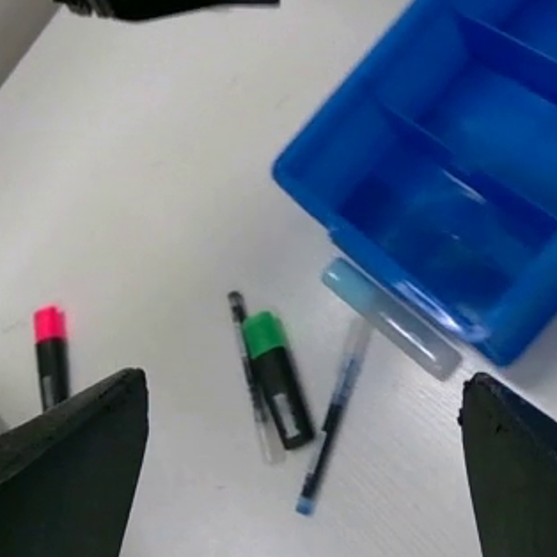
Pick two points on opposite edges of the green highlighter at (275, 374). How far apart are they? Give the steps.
True size ≈ 10.5 cm
Opposite edges: (257, 315), (298, 447)
Size in pixels = sqrt((298 - 257)^2 + (447 - 315)^2) = 138 px
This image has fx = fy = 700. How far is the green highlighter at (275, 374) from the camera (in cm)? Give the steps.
Distance = focal length * true size / size in pixels = 700 * 10.5 / 138 = 53.3 cm
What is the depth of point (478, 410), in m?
0.133
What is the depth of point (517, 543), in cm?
10.5
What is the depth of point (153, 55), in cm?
70.6
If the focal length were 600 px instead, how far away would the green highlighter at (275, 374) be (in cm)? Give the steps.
Distance = focal length * true size / size in pixels = 600 * 10.5 / 138 = 45.7 cm
